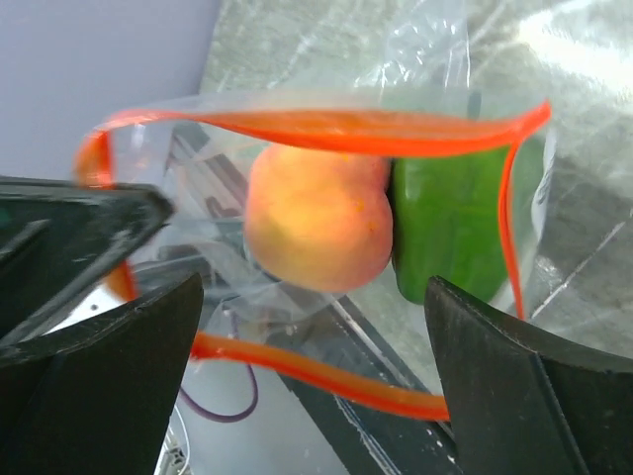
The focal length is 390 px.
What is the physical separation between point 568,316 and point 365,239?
16.3 centimetres

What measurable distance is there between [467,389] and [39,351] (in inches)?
3.95

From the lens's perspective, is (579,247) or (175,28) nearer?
(579,247)

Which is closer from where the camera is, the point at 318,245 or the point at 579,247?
the point at 318,245

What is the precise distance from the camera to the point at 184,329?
0.13 metres

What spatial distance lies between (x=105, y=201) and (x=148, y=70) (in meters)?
0.49

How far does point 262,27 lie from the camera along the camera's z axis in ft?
1.44

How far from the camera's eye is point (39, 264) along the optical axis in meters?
0.12

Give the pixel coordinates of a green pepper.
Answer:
(450, 237)

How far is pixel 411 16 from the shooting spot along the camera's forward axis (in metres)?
0.30

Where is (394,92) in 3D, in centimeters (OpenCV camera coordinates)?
(5.7, -11.6, 31.4)

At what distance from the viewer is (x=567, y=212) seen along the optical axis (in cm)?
23.8

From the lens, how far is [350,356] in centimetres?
38.1

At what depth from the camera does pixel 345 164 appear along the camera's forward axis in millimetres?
169

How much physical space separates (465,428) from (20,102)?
0.58m

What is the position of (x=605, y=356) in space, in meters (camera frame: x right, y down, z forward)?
(0.054, 0.023, 0.074)

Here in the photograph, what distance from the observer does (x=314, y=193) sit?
0.17 meters
